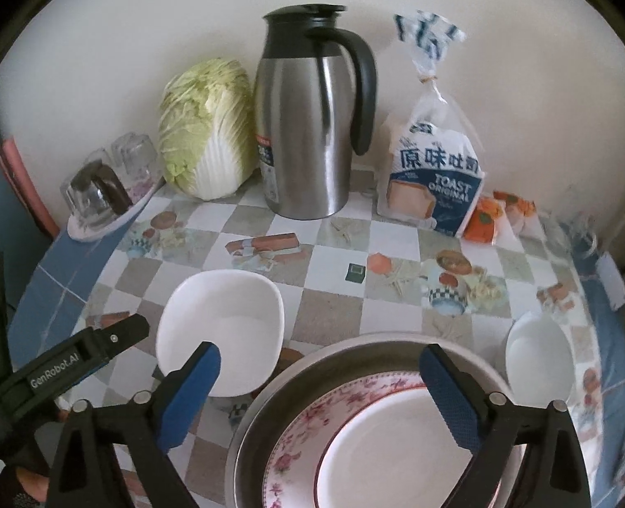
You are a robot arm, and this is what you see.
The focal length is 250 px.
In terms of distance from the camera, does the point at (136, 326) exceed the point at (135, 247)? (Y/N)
N

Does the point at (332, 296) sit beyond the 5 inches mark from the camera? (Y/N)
Y

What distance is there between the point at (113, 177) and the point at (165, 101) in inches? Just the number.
6.8

